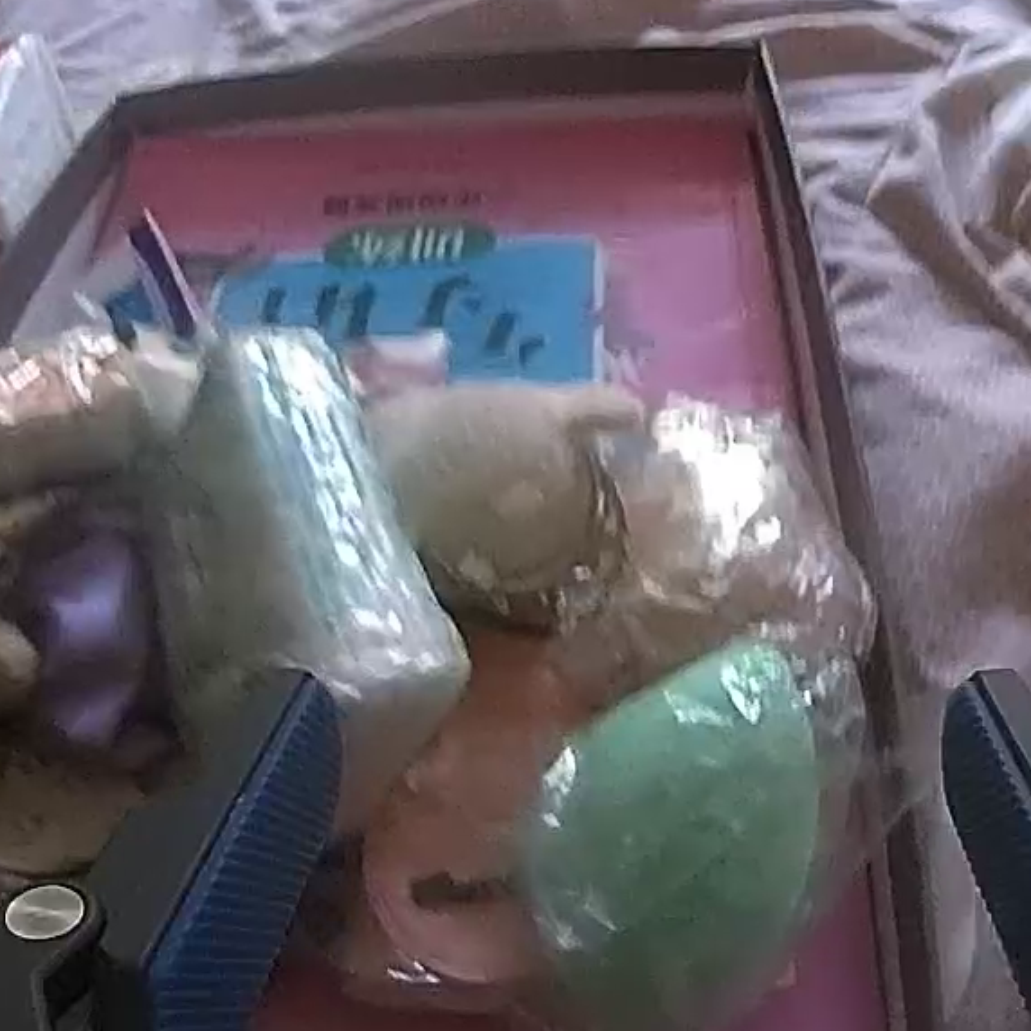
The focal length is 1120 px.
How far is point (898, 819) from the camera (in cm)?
16.6
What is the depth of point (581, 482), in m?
0.192
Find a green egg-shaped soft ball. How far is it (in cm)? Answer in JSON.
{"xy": [676, 826], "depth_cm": 13.8}
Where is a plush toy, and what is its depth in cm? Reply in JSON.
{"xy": [496, 483], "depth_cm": 19.2}
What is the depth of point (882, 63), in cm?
38.9
